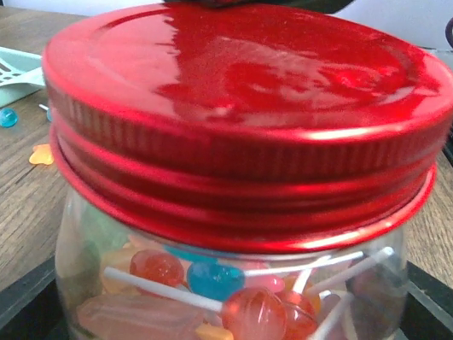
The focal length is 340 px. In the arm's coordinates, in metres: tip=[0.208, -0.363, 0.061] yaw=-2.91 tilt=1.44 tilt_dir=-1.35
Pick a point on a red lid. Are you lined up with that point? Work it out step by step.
Red lid: pixel (249, 128)
Spot straight below the gripper: (223, 259)
Error right in the picture ≈ -0.003 m
Error up in the picture ≈ -0.029 m, ignoring height (the point only appears above the landing spot because of the viewpoint)
Picture right, in the arm's axes = (cos(yaw), sin(yaw)) = (cos(-2.91), sin(-2.91)) = (-0.973, -0.230)
Picture up, in the arm's axes = (-sin(yaw), cos(yaw)) = (0.230, -0.973)
Move = error right × picture right + error up × picture up = -0.003 × (-0.973, -0.230) + (-0.029) × (0.230, -0.973) = (-0.004, 0.029) m
New position = tip + move = (0.208, -0.363) + (-0.004, 0.029) = (0.204, -0.334) m
Distance to move = √((-0.004)² + 0.029²) = 0.029 m
Lined up (within 0.02 m)? 0.029 ≥ 0.02, so no
